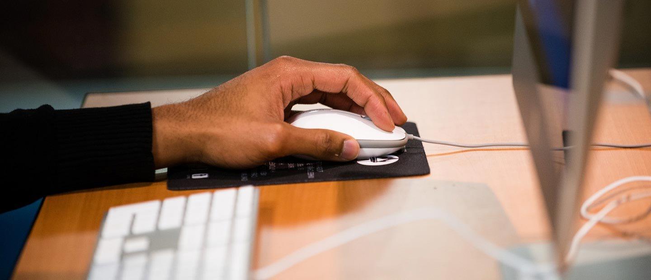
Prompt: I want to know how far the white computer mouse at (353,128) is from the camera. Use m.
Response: About 0.64 meters

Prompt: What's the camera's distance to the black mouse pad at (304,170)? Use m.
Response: About 0.64 meters

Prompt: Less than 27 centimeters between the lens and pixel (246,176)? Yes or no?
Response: No

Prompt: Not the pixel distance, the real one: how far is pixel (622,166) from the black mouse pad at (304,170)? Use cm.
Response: About 27 centimeters

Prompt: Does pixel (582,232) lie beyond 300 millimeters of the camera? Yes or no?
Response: Yes

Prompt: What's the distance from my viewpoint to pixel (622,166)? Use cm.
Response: About 62 centimeters

